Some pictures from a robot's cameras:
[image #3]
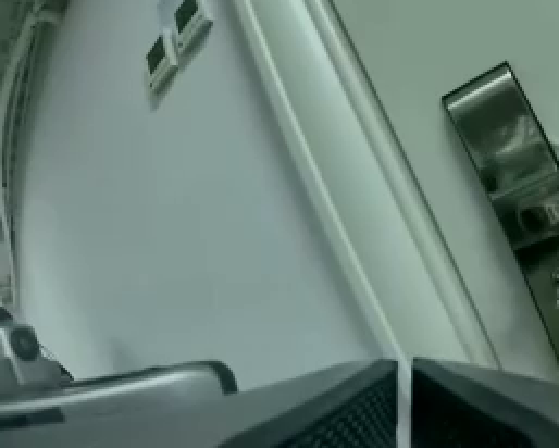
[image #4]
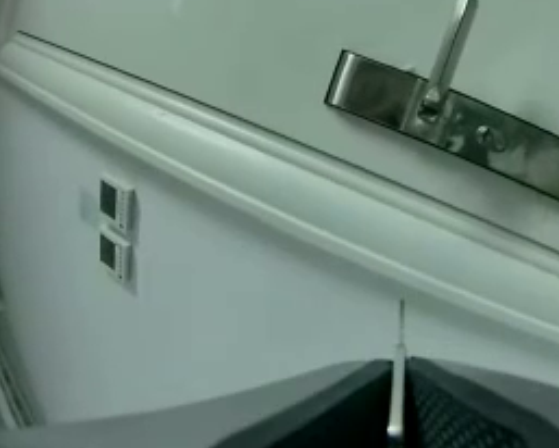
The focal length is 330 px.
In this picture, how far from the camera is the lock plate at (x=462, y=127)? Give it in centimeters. 30.8
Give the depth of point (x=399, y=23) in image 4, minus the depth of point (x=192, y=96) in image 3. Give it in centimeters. -20.7
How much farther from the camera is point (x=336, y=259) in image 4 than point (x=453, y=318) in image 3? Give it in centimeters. 14.7
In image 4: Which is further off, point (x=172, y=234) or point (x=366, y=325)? point (x=172, y=234)
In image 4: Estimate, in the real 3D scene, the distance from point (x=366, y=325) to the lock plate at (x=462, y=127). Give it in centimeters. 30.0
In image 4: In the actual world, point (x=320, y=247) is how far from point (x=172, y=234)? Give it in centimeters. 27.2
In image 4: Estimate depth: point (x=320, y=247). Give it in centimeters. 42.9
